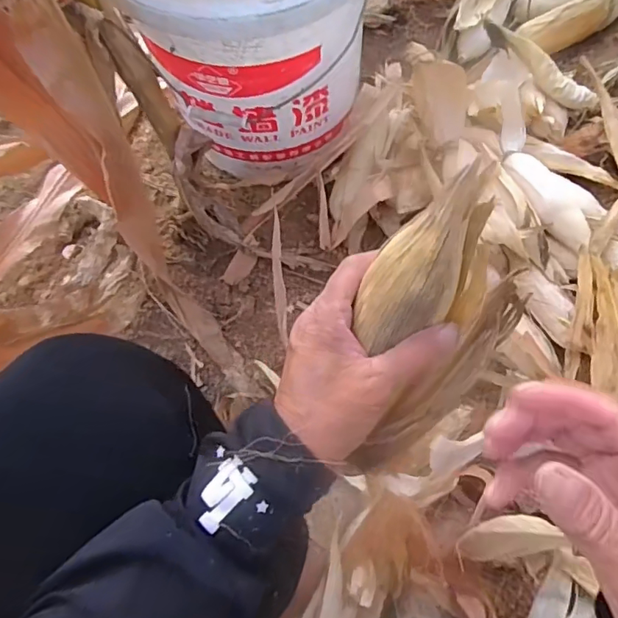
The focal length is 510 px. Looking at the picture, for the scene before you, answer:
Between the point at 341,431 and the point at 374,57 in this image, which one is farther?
the point at 374,57

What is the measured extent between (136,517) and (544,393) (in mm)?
211

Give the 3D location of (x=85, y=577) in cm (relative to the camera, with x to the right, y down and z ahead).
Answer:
(-10.5, 12.7, 28.1)

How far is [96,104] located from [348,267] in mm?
352

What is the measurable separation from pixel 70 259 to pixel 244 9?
0.509 metres

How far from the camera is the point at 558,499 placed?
195 mm

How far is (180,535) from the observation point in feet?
0.885

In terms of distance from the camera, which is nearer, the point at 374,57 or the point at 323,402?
the point at 323,402

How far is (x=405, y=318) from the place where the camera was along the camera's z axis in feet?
0.894

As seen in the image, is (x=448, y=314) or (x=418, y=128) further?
(x=418, y=128)

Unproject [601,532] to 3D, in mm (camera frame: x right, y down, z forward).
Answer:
(111, 84, 193)

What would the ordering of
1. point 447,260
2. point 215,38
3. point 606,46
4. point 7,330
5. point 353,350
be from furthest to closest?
1. point 606,46
2. point 7,330
3. point 215,38
4. point 353,350
5. point 447,260

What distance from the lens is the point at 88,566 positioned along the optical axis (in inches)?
11.17

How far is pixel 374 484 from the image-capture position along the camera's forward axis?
2.026ft

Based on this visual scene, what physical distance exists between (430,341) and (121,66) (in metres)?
0.425

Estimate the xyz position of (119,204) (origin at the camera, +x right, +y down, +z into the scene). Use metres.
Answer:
(-0.207, -0.120, 0.584)

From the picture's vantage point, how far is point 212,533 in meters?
0.271

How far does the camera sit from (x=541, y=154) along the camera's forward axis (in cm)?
72.3

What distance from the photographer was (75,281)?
0.708 m

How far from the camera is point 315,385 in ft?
0.909

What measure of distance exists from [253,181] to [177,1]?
0.291 metres

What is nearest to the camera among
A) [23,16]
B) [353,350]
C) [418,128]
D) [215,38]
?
[353,350]

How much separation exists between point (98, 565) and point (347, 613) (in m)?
0.340
